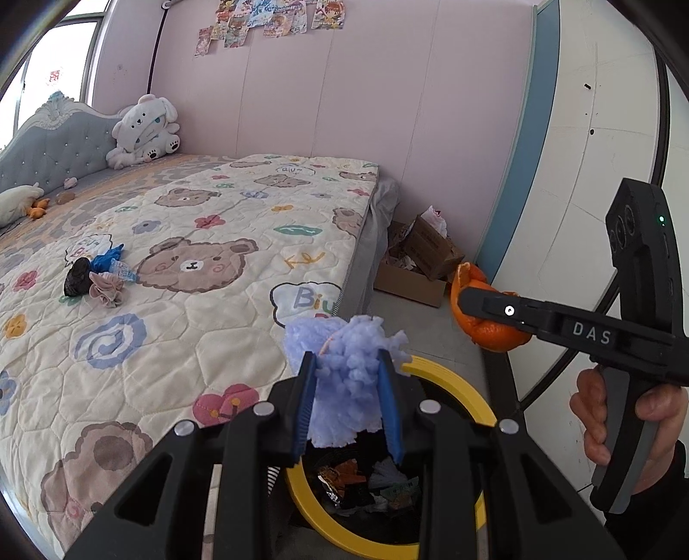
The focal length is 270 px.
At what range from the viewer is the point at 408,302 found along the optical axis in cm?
144.1

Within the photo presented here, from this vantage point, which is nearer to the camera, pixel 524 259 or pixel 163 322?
pixel 163 322

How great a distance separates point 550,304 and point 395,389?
0.294 ft

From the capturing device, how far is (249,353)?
0.960 ft

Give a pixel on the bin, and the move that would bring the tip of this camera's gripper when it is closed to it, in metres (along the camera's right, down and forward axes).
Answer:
[448,379], offset (0.149, 0.089, 0.214)

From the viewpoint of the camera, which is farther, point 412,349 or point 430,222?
point 430,222

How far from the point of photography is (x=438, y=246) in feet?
4.34

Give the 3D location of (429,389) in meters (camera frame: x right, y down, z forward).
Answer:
(0.126, 0.142, 0.361)

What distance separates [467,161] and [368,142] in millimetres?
611

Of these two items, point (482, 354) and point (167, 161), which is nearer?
point (482, 354)

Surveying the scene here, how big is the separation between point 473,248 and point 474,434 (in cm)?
177.2

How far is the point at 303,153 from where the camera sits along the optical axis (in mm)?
1567

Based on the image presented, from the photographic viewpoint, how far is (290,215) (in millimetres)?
668

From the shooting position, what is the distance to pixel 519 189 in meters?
1.09

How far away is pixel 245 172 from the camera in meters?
1.11

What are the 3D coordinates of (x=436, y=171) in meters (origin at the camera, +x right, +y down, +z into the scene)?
(0.554, -0.734, 1.414)

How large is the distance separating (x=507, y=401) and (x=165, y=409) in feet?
3.42

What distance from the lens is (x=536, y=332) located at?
0.377ft
